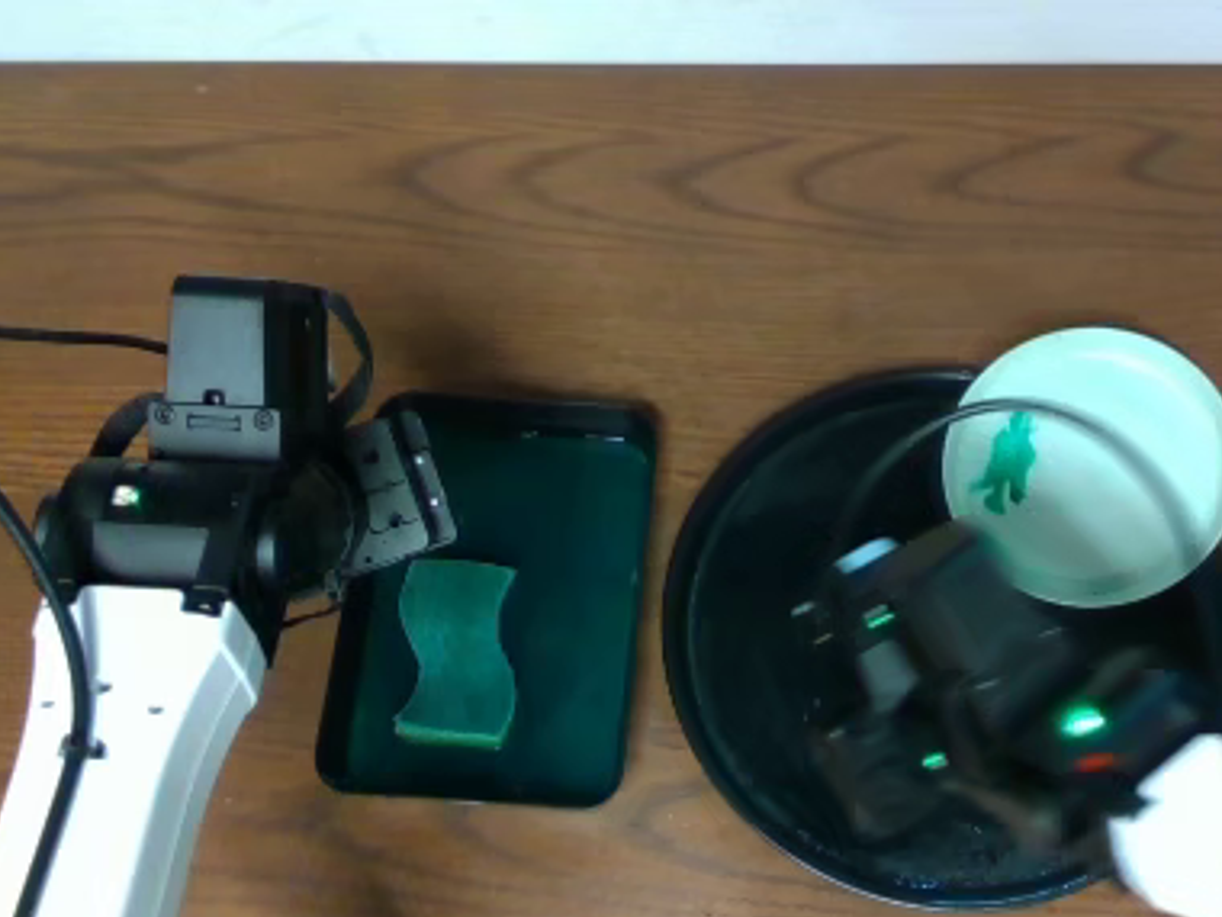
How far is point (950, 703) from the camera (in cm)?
67.9
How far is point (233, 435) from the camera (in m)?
0.56
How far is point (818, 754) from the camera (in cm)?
80.4
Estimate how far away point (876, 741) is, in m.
0.72
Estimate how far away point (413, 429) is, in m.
0.71
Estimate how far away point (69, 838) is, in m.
0.44
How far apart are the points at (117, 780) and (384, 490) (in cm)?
25.4
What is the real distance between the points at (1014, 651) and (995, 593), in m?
0.03
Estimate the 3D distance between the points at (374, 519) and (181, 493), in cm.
17.9
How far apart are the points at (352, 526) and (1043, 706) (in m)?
0.31
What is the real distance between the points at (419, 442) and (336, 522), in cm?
8.9
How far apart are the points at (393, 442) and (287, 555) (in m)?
0.16
